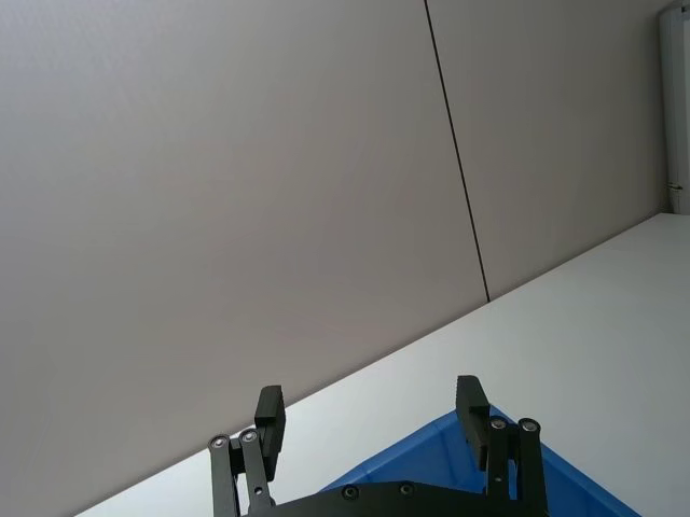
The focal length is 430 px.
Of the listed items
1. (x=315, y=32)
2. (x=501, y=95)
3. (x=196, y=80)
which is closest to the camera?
(x=196, y=80)

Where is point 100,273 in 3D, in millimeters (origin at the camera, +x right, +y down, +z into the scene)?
(-264, 23, 452)

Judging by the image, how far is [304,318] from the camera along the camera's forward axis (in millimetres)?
557

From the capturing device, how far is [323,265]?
0.556 metres

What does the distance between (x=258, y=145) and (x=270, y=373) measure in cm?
28.6

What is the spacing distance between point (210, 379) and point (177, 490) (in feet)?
0.398

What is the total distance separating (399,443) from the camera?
34.8 cm

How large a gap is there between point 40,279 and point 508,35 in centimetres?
66.9

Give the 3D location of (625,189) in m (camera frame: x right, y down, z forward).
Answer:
(0.505, -0.114, 0.762)

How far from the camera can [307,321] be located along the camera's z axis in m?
0.560

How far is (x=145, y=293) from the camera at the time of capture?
473mm

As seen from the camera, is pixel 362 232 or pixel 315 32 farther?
pixel 362 232

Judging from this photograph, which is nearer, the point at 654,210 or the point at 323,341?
the point at 323,341

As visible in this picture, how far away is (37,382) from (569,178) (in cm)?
78.9

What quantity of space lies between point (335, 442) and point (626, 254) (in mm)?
546

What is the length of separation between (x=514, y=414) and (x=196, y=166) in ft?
1.417

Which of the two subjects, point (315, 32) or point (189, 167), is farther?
point (315, 32)

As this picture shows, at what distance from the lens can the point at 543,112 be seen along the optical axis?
65.8 cm

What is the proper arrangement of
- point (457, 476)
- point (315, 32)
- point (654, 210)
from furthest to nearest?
point (654, 210)
point (315, 32)
point (457, 476)

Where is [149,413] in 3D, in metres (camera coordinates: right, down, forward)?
(-0.231, 0.189, 0.494)

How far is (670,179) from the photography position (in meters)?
0.777

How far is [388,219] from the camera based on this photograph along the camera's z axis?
586 mm

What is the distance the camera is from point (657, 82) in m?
0.739
